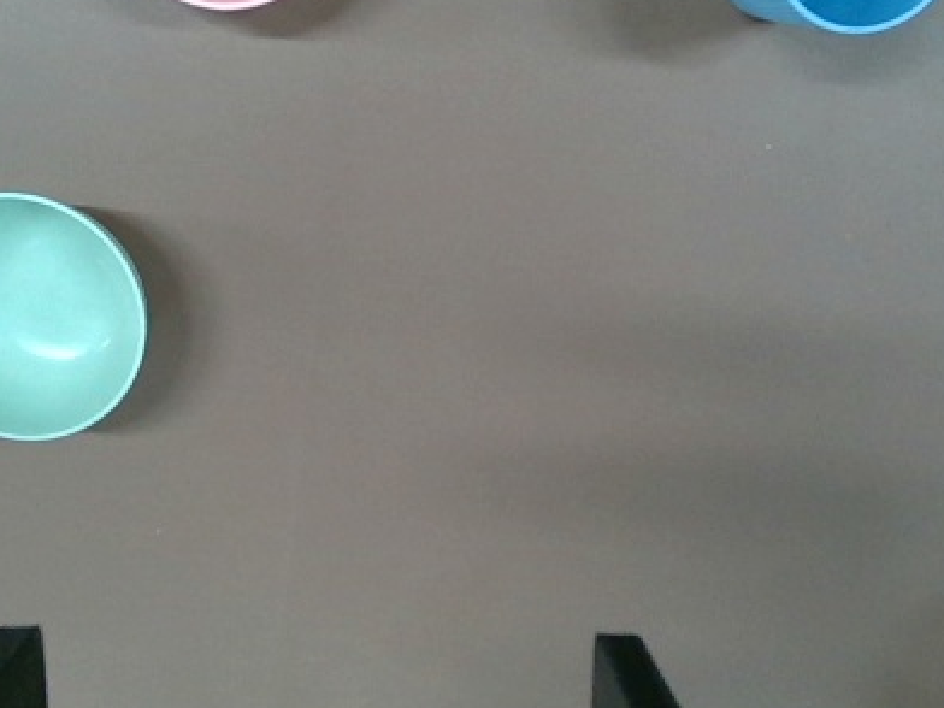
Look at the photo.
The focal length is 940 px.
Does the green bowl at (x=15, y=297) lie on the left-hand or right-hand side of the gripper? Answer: Left, no doubt.
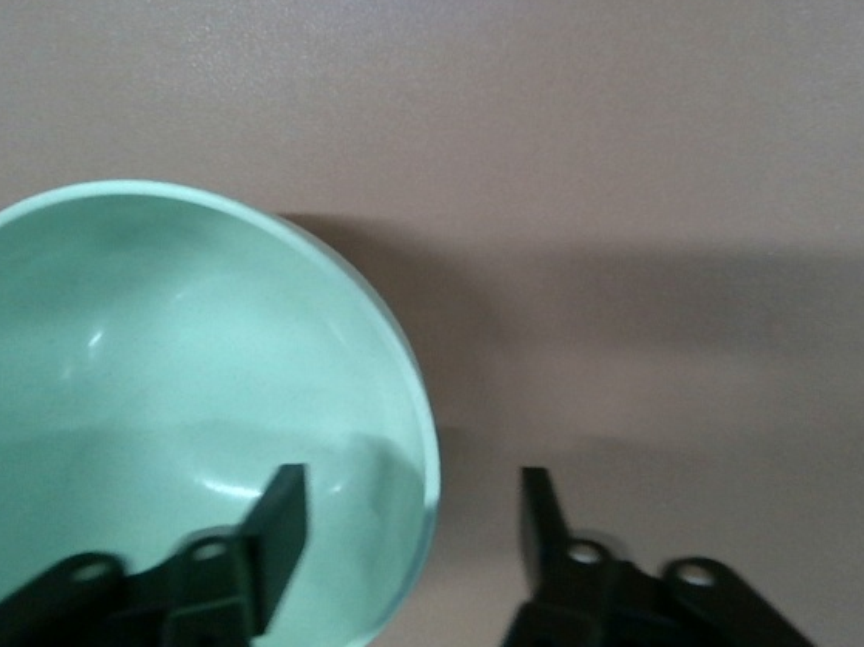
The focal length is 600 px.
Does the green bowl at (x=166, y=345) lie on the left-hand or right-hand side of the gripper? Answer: Left, no doubt.
